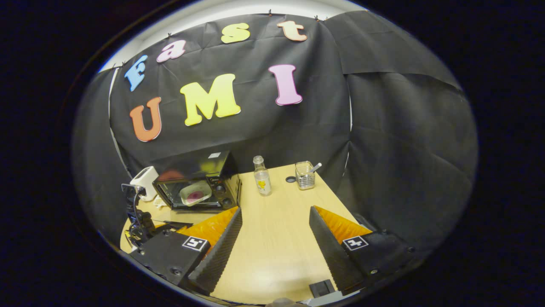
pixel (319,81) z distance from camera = 71.4 cm
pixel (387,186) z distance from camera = 59.2 cm
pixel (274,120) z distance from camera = 77.0 cm
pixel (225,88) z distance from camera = 65.3 cm
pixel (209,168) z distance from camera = 45.2 cm
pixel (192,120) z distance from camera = 68.2 cm
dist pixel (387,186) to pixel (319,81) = 86.9 cm
